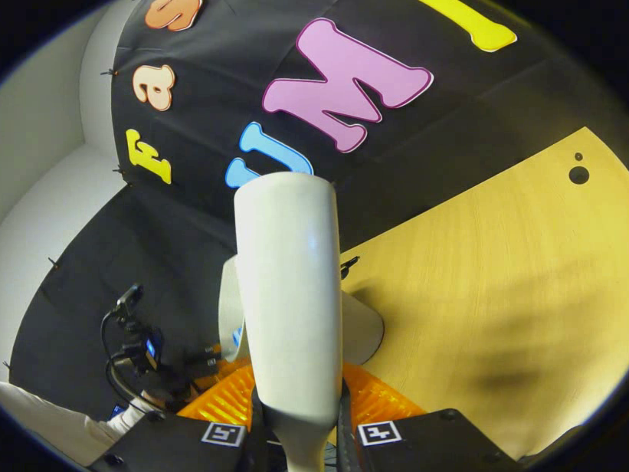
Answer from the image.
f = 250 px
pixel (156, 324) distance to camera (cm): 96
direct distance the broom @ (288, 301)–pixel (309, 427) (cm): 7
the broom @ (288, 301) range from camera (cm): 8
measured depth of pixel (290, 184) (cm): 8
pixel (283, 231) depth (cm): 8
